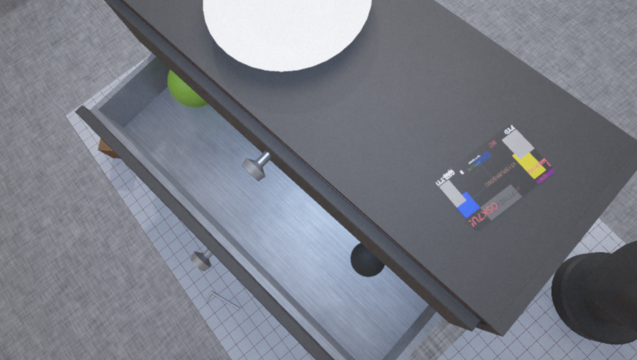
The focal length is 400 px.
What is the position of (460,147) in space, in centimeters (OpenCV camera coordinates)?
(12.4, -2.8, 35.0)

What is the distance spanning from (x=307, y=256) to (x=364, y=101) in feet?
0.758

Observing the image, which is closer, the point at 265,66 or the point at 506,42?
the point at 265,66

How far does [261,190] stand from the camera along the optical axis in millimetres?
540

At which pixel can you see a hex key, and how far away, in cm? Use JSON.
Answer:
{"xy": [221, 298], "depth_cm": 60.6}

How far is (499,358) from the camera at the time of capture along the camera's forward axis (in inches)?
22.19

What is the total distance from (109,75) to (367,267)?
154.3cm

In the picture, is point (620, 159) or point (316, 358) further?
point (316, 358)

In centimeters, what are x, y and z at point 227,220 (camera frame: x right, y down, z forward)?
(-12.1, 5.4, 53.3)

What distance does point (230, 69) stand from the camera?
38.5cm

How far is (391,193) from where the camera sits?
1.129ft

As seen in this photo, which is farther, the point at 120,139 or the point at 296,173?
the point at 120,139

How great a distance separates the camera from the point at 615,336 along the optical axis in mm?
529

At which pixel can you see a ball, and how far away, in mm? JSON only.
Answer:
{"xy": [365, 261], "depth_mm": 466}

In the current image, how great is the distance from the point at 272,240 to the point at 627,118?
1486 millimetres

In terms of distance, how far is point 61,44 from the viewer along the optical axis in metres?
1.662

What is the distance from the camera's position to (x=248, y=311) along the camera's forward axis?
1.979ft

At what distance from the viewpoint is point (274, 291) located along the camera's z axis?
445 millimetres

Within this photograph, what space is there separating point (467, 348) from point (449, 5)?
1.404 meters

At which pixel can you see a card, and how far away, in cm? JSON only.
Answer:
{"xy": [494, 176], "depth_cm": 34.1}
